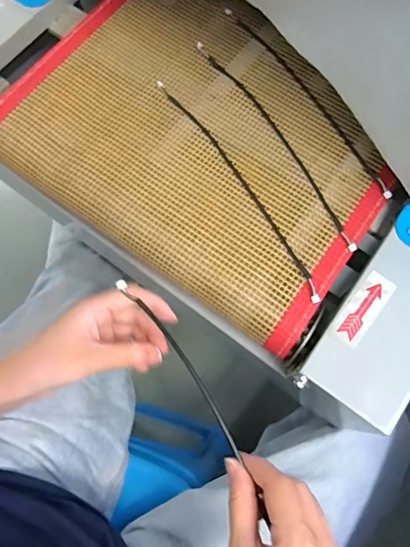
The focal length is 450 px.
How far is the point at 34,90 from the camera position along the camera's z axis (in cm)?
47.1

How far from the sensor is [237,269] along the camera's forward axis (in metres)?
0.415

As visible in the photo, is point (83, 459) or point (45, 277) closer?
point (83, 459)

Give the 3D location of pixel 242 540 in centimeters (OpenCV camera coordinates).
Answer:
(2.1, 15.1, 26.5)

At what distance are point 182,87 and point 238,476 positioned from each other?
1.228ft

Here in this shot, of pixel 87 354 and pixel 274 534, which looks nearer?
pixel 274 534

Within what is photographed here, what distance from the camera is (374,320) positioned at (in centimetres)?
38.6

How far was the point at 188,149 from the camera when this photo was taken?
1.480ft

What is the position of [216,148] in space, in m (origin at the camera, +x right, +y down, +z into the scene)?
(0.012, -0.129, 0.453)

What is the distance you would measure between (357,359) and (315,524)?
0.153 m

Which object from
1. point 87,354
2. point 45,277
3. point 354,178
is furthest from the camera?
point 45,277

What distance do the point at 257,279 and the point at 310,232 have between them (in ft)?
0.229

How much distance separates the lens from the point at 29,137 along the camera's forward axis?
1.520ft

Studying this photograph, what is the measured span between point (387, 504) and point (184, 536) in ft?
0.706

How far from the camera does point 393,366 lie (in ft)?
1.227

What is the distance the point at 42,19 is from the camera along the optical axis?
51.1 cm

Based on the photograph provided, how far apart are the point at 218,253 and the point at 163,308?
0.317 ft

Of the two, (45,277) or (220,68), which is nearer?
(220,68)

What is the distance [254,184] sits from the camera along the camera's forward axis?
1.450 feet

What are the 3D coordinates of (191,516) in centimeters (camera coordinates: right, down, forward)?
(-1.3, 23.8, 45.8)

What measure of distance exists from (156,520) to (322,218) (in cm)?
34.7

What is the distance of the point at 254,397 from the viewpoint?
3.351 feet

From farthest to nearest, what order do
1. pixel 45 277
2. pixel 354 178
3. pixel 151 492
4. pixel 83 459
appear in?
pixel 45 277 > pixel 151 492 > pixel 83 459 > pixel 354 178
